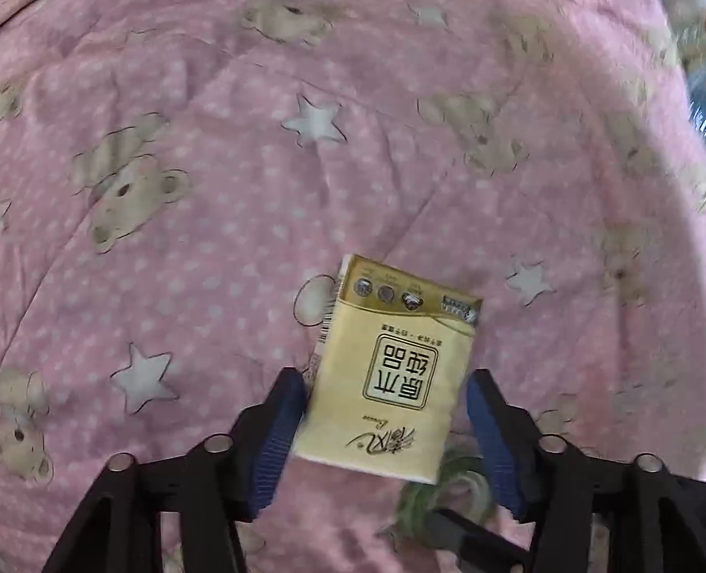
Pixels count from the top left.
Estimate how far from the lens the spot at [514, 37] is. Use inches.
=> About 7.2 inches
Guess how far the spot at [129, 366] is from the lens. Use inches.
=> About 4.5 inches
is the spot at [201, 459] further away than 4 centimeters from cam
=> Yep
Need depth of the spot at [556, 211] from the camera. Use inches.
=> About 6.6 inches
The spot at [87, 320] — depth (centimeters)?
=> About 11.3 centimeters
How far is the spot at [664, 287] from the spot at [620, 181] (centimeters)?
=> About 8.7 centimeters
